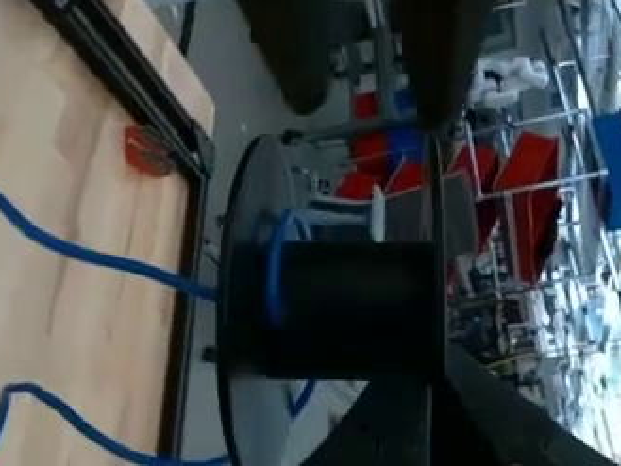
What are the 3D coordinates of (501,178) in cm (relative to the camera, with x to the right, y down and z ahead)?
(98.7, -28.2, 308.7)

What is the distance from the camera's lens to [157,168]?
75.2 cm

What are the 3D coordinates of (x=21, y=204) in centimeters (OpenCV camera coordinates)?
(-24.4, -2.3, 54.9)

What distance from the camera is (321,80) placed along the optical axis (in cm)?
12.0

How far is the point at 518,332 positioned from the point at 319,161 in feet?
7.04

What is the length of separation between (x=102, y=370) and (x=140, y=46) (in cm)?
39.8

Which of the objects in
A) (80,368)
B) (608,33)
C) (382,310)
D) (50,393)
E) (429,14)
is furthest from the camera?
(608,33)

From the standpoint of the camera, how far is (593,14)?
4.79 metres

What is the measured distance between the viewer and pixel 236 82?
125.61 inches

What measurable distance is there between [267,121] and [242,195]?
3441 mm

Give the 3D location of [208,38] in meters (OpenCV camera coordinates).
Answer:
(-0.467, -0.906, 2.968)

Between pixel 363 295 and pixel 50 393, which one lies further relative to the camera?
pixel 50 393

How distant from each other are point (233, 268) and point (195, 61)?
2833 mm

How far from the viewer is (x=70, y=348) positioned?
56.7 centimetres

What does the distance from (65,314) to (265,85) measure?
3132mm

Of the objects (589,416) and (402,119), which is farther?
(589,416)

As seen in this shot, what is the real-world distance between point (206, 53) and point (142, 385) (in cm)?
248.2

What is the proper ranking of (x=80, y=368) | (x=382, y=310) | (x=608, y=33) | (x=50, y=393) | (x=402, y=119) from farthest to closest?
(x=608, y=33) → (x=402, y=119) → (x=80, y=368) → (x=50, y=393) → (x=382, y=310)

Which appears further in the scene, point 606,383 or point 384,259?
point 606,383

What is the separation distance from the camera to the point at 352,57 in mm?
3951

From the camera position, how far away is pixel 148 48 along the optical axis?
797 mm

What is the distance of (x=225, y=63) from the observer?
3107 millimetres

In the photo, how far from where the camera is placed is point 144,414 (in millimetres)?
647
